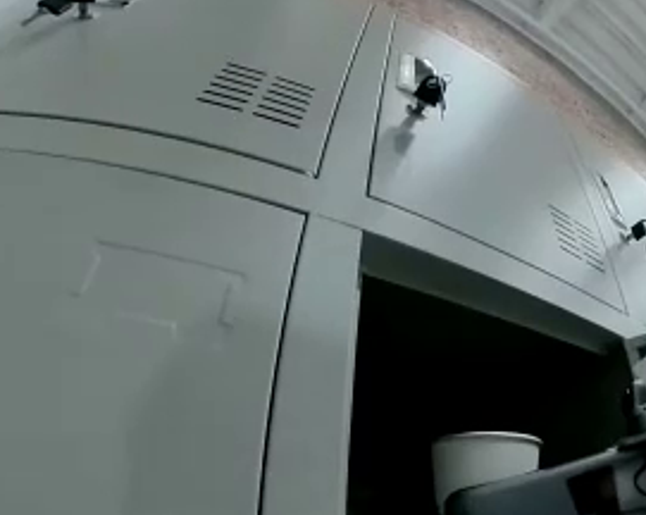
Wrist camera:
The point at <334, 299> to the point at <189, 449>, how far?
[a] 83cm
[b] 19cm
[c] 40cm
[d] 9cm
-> d
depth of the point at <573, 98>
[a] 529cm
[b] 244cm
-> b
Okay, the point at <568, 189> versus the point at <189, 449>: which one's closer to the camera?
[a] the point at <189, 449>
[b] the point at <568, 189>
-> a
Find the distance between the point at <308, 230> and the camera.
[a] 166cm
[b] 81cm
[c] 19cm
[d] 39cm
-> c
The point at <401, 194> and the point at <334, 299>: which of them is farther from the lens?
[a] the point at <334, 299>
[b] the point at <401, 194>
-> b
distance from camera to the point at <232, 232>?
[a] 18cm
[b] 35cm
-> a
